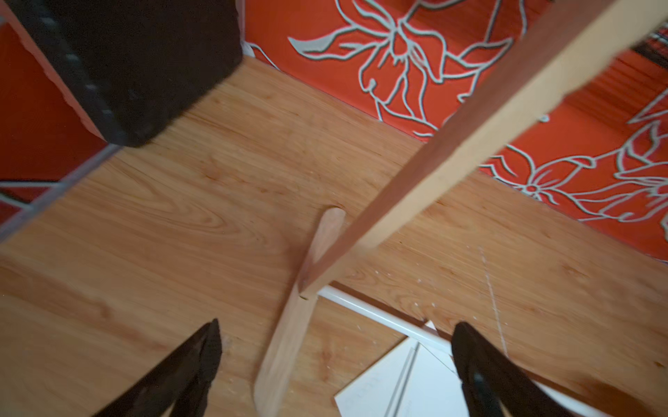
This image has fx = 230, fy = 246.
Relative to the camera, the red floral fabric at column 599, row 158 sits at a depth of 46 centimeters.
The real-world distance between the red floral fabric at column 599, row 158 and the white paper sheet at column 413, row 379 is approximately 54 centimeters.
